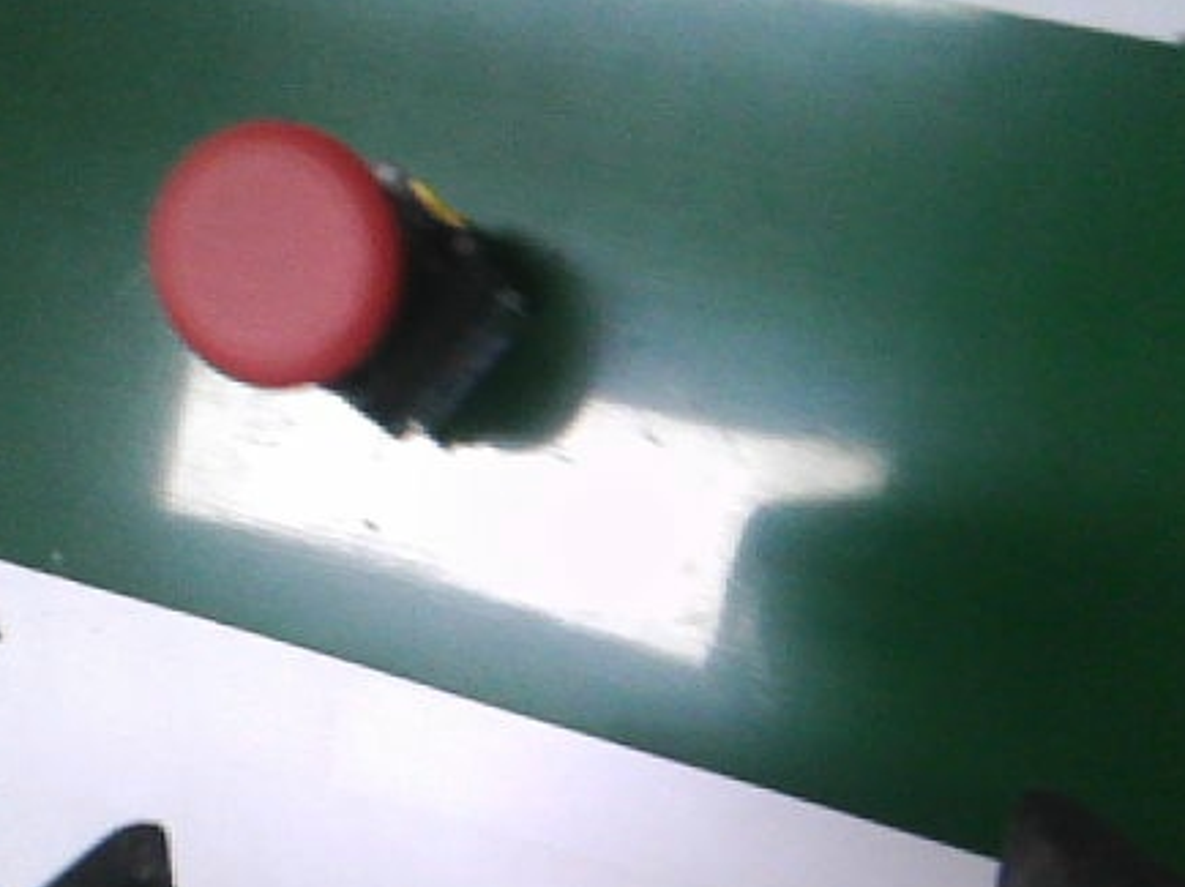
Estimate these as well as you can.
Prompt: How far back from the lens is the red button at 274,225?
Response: The distance from the camera to the red button at 274,225 is 6.7 in.

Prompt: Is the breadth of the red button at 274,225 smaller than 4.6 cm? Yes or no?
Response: yes

